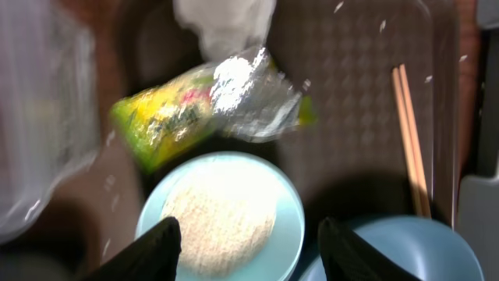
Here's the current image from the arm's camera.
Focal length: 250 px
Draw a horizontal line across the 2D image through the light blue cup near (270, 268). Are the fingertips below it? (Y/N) N.
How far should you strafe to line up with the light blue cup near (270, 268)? Around 1.6 cm to the right.
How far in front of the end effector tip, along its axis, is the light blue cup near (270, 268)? Approximately 6.4 cm.
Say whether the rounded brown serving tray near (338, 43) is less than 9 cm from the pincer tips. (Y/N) N
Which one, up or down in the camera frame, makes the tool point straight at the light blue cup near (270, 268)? Should be down.
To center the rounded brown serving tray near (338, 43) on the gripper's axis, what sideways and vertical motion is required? Shift 7.9 cm to the right and 5.1 cm up.
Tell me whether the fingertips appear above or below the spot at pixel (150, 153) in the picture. The fingertips appear below the spot at pixel (150, 153) in the picture.
